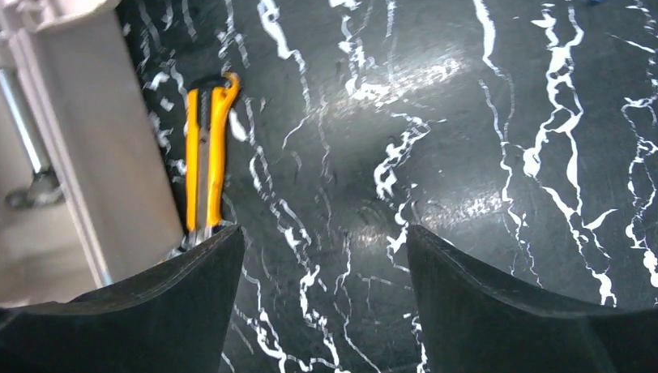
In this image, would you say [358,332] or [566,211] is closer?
[566,211]

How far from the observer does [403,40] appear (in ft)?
0.832

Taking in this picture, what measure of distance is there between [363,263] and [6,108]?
0.343 meters

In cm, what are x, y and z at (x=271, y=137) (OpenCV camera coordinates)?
(-4.7, -3.9, 28.3)

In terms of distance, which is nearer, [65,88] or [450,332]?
[450,332]

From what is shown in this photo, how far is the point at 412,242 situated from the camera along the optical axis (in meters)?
0.141

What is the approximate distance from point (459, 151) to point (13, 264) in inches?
16.43

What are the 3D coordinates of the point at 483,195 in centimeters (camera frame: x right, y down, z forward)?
(11.6, 0.6, 26.3)

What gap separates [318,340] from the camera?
0.308m

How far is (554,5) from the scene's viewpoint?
23.4 centimetres

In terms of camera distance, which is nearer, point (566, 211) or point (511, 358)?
point (511, 358)

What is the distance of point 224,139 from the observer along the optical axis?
283mm

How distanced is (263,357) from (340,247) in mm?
131

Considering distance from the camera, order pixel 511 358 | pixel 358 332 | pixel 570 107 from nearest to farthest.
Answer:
1. pixel 511 358
2. pixel 570 107
3. pixel 358 332

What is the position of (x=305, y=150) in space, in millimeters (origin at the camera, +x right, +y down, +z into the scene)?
(-19, -29, 280)

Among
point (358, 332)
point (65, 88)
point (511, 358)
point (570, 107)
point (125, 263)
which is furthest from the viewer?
point (358, 332)

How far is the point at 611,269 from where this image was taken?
25.7cm

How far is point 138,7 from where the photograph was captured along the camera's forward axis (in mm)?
282

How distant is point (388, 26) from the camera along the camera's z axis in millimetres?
254

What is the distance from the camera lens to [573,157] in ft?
0.816

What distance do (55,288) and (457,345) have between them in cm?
34.9

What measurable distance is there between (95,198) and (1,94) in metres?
0.200

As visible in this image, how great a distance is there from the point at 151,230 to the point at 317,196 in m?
0.128
